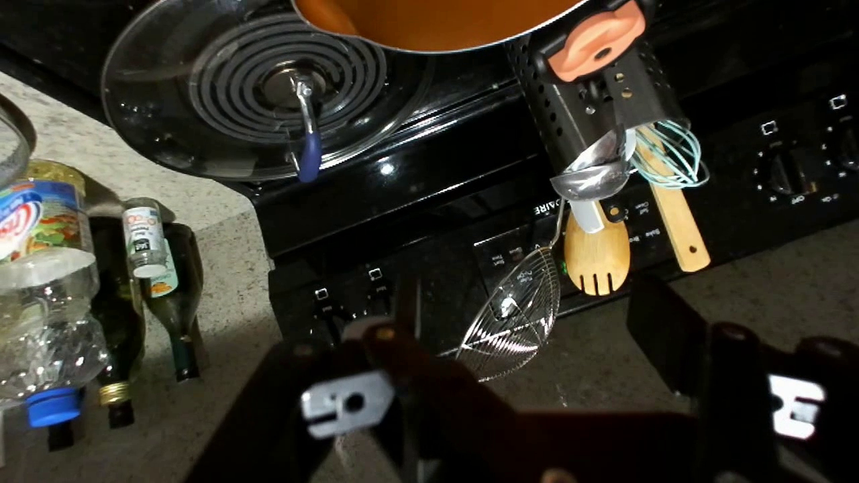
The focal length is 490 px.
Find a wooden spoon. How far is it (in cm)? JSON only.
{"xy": [594, 250], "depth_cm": 45.8}
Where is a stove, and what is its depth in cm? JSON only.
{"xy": [431, 208], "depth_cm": 63.2}
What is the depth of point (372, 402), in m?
0.12
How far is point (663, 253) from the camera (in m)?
0.56
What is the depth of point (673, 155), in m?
0.43
